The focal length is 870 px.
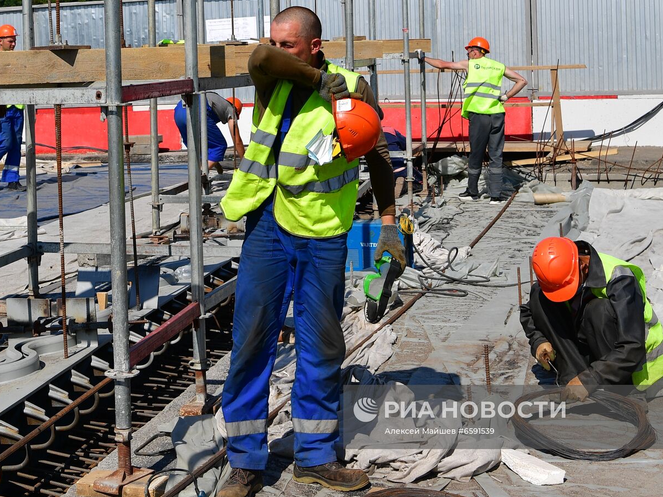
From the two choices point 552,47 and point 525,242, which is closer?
point 525,242

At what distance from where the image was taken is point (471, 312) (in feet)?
20.1

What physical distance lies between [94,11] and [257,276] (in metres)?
20.8

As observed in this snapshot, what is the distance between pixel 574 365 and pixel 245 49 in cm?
246

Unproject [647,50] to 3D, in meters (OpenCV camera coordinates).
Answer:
(7.39, -4.62, 20.16)

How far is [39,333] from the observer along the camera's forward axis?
551cm

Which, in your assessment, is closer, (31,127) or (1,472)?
(1,472)

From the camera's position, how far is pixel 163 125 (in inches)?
684

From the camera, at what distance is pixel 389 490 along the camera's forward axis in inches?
135

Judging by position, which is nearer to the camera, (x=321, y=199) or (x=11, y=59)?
(x=321, y=199)

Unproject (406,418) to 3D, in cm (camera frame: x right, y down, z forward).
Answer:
(35, 79, 404)

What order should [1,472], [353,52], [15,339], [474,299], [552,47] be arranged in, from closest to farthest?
[1,472] < [15,339] < [474,299] < [353,52] < [552,47]

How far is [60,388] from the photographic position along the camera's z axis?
4.88m

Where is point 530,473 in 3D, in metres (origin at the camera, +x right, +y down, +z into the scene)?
(0.84, 0.95, 3.65)

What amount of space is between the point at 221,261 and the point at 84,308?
2.16 m

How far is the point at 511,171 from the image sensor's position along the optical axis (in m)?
12.3

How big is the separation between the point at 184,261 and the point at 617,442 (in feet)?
13.7

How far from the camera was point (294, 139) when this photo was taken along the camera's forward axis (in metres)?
3.52

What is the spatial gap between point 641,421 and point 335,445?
1.44m

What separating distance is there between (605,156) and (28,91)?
33.1ft

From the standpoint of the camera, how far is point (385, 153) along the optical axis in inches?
148

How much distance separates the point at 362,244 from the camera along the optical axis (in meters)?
7.02

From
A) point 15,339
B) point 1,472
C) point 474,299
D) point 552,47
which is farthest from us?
point 552,47
